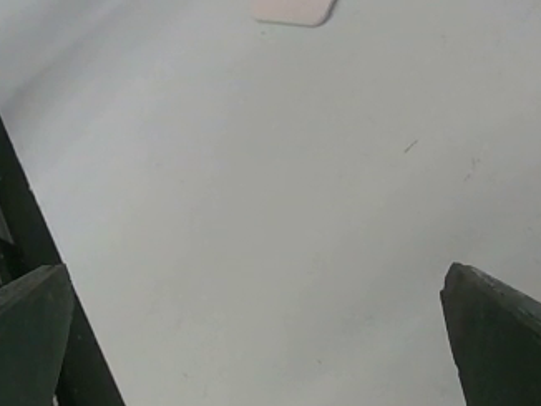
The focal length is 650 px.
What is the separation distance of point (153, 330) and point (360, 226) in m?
0.147

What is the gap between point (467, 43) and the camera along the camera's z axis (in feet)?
1.340

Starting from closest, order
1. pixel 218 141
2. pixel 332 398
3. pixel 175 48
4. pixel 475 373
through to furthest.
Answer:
1. pixel 475 373
2. pixel 332 398
3. pixel 218 141
4. pixel 175 48

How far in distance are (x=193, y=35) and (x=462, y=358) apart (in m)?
0.415

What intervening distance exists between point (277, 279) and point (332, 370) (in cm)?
6.5

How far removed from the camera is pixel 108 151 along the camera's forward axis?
490 millimetres

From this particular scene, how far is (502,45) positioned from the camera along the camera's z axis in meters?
0.398

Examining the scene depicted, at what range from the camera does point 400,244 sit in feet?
1.218

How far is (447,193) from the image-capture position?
0.374 metres

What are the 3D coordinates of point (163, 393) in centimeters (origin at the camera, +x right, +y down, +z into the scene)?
(-6.5, 11.5, 39.0)

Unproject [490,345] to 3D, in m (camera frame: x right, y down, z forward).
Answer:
(0.040, 0.026, 0.119)

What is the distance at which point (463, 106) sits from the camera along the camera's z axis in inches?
15.41

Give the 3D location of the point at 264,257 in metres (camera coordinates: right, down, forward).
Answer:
(-0.004, 0.034, 0.402)

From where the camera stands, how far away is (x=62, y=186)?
0.495m

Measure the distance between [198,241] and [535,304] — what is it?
324mm

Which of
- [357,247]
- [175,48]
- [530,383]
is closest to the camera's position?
[530,383]

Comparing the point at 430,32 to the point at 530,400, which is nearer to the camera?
the point at 530,400

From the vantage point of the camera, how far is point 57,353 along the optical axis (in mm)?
139

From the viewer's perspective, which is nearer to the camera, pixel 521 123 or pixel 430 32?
pixel 521 123

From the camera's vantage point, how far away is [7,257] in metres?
0.478

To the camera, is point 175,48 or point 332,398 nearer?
point 332,398

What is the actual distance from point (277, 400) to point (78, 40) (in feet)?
1.186
